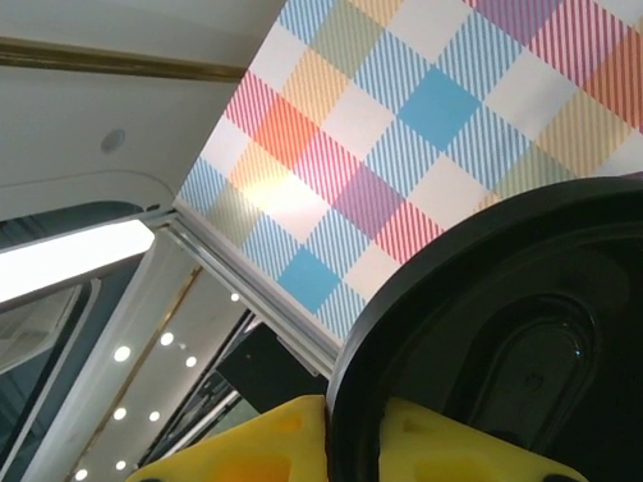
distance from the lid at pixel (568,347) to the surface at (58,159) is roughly 252cm
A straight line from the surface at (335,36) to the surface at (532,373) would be 71cm long.
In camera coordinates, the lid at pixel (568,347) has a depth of 11cm.
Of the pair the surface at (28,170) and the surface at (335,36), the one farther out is the surface at (28,170).
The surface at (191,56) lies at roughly 249cm from the camera.
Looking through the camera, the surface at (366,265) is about 81cm away.
